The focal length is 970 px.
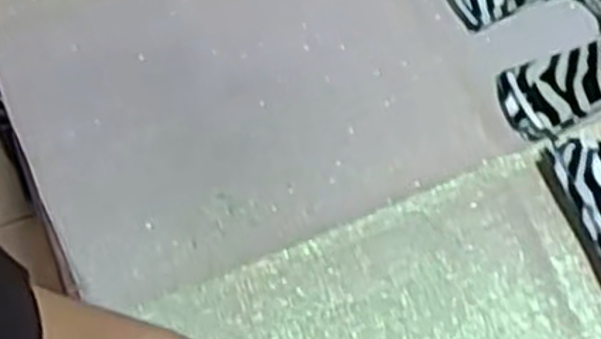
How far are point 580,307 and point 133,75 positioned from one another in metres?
0.378

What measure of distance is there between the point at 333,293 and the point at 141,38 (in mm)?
257

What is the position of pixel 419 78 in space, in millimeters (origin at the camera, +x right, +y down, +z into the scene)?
(93, -71, 758)

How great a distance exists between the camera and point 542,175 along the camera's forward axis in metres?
0.715

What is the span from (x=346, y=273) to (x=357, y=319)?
34 mm

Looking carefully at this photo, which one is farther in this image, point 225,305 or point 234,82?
point 234,82

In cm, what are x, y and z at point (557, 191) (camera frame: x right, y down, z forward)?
(18.8, 1.6, 70.6)

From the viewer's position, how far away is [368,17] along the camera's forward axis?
30.77 inches

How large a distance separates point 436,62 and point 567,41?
10.1 cm

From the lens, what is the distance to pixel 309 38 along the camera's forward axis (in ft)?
2.554

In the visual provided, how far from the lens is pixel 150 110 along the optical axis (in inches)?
29.58

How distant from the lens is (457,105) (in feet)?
2.454

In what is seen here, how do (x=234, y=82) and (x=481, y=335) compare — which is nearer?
(x=481, y=335)

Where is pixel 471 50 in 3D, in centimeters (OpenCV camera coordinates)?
(13.5, -9.4, 76.1)

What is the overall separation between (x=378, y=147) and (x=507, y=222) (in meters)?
0.111

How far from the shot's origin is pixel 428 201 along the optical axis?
71.5 centimetres

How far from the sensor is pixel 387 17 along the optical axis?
782mm

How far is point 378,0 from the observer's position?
78.5 cm

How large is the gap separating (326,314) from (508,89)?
8.68 inches

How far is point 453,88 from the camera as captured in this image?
2.469 feet
